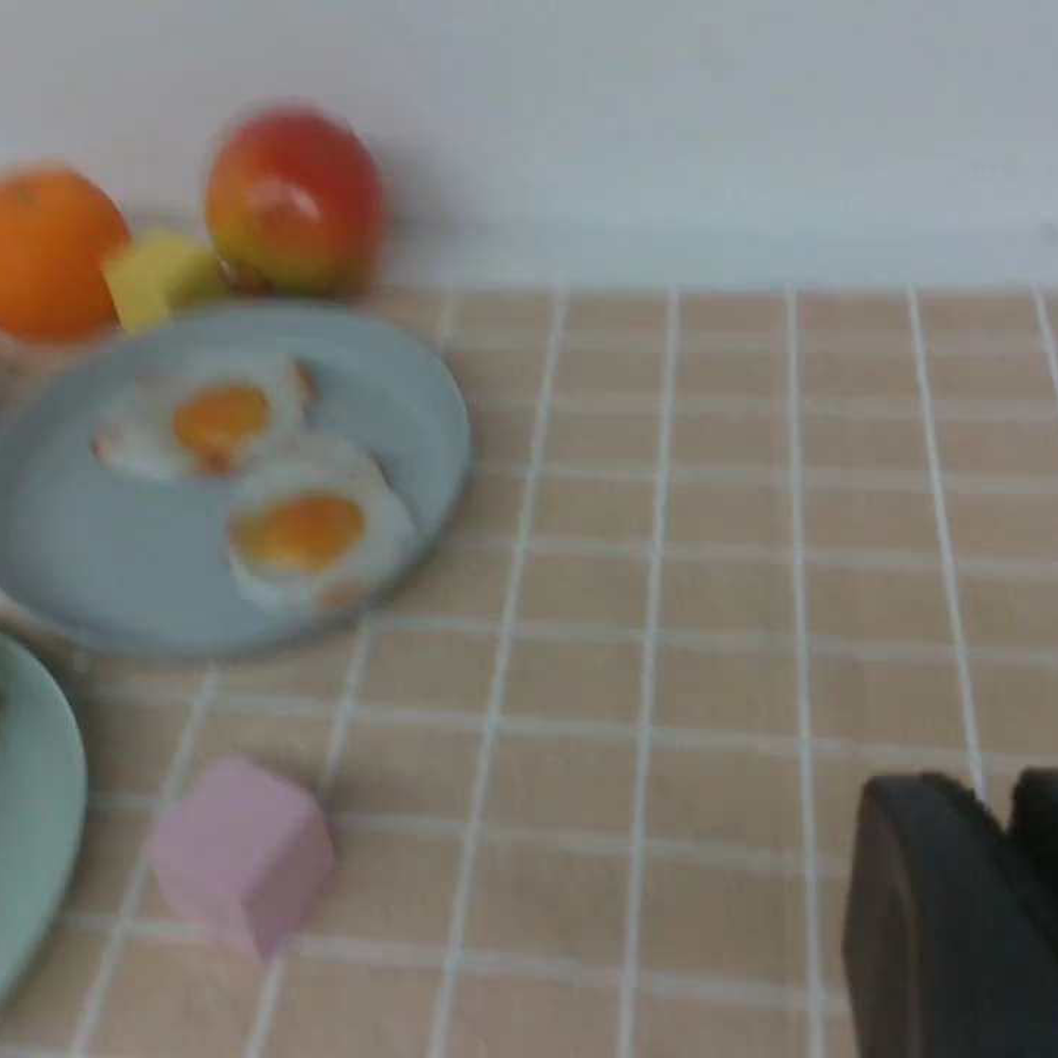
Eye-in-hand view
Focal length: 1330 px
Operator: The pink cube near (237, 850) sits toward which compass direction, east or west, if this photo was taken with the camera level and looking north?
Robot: west
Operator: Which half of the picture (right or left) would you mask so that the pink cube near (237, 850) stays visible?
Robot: right
